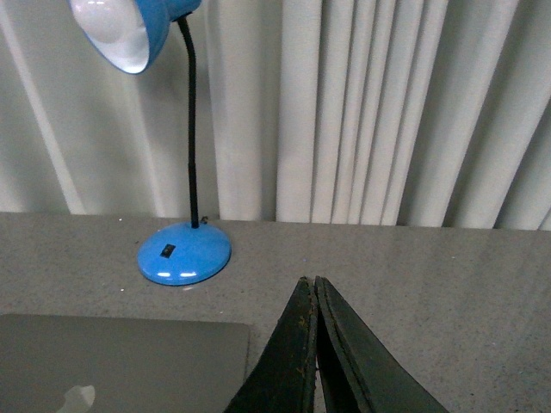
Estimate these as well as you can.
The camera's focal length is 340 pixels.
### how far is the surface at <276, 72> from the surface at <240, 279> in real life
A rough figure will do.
The distance is about 0.31 metres.

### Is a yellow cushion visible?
no

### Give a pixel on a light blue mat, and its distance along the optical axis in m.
I can't answer that: there isn't a light blue mat in the photo.

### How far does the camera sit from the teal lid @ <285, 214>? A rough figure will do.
This image doesn't seem to have a teal lid in it.

